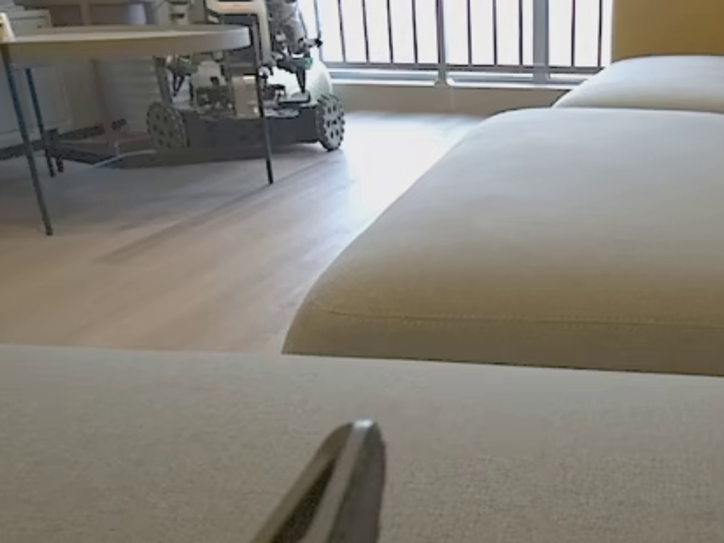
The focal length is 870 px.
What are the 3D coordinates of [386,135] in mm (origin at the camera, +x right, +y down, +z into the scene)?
(109, -538, 3589)

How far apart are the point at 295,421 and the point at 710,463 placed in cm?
21.6

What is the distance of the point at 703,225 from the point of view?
86.1 cm

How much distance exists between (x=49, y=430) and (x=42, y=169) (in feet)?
9.115

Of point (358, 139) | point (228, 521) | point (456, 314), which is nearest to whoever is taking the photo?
point (228, 521)

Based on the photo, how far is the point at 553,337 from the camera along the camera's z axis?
710mm

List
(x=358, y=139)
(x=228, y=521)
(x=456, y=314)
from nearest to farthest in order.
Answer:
(x=228, y=521) → (x=456, y=314) → (x=358, y=139)

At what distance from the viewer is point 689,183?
1.048 m

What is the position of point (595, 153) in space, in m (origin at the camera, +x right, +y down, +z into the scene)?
(0.337, -0.174, 1.243)

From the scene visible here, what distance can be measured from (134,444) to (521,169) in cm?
81.7

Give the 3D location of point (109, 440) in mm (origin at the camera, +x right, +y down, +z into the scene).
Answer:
(-125, 87, 464)

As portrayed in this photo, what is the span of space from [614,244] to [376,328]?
0.249m

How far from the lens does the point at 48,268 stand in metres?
2.099

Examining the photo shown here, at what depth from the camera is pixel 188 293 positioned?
1.906 m

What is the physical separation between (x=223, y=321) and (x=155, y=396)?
4.034 feet

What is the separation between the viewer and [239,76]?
323.8 centimetres

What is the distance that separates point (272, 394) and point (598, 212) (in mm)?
544

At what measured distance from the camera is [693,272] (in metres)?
0.732

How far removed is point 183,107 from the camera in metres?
3.260

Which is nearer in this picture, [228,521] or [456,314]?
[228,521]

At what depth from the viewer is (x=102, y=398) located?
20.72 inches
